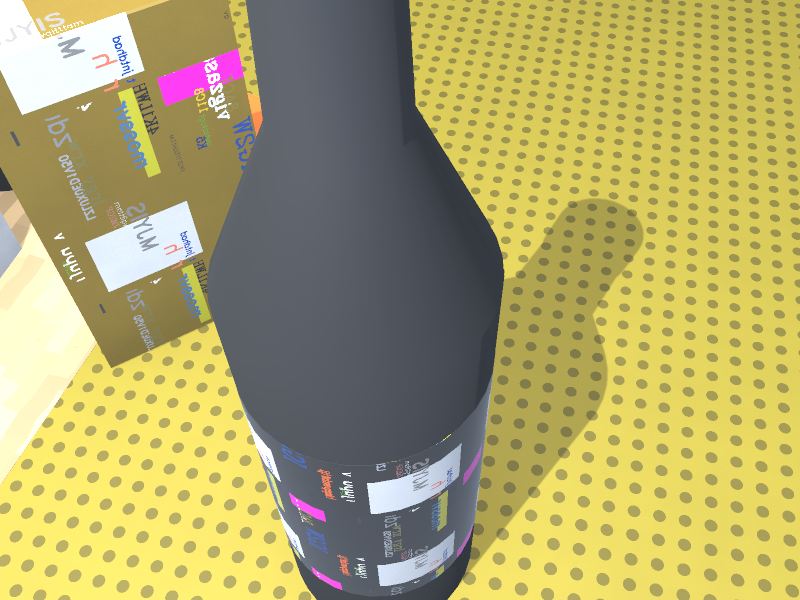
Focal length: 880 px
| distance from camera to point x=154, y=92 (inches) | 12.9 |
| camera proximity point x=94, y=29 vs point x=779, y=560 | point x=94, y=29 |
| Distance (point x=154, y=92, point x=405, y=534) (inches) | 7.3 |
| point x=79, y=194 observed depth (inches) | 13.5 |
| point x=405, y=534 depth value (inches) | 10.9 |
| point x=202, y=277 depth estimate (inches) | 16.3 |
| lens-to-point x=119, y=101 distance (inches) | 12.7 |
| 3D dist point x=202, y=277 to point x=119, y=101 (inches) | 4.4 |
